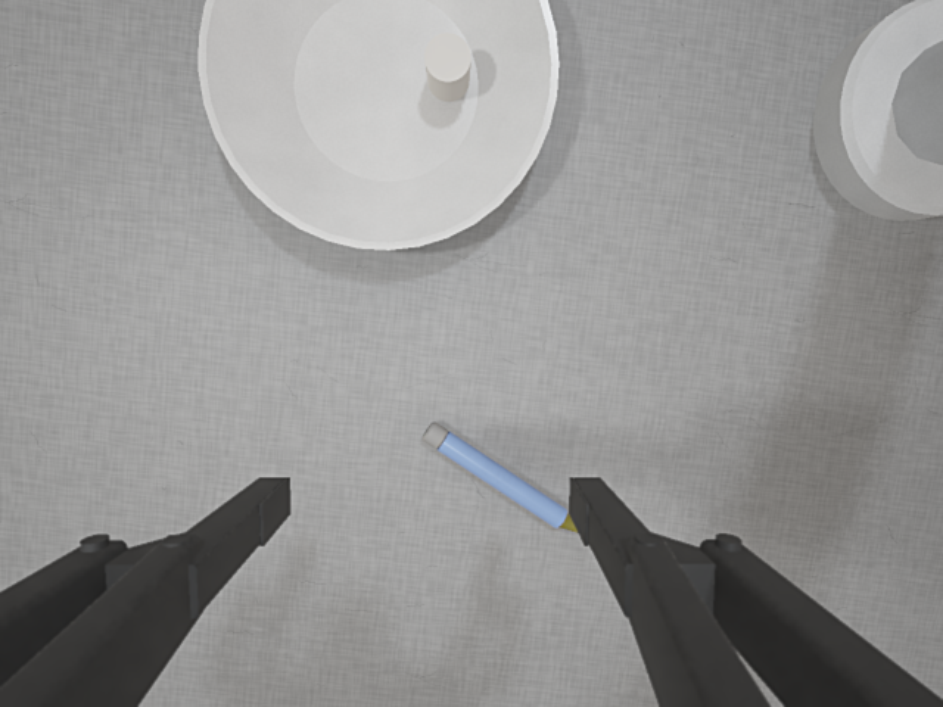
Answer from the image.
Question: how far till the fingertips are even with the cap at (448, 67)
Use a full sentence.
Answer: In the gripper's forward direction, the gap from the tips to the cap at (448, 67) measures 7.8 centimetres.

Question: What would it take, sideways and vertically, for the arm to point at the cap at (448, 67)? Use a full sentence.
Answer: For the TCP to aim directly at the cap at (448, 67), the required in-plane correction is 0.3 centimetres to the right and 14.4 centimetres up.

Question: What's the depth of the pen at (498, 476) in this frame? Use a full sentence.
Answer: Relative to the camera, the pen at (498, 476) sits at a depth of 24.4 centimetres.

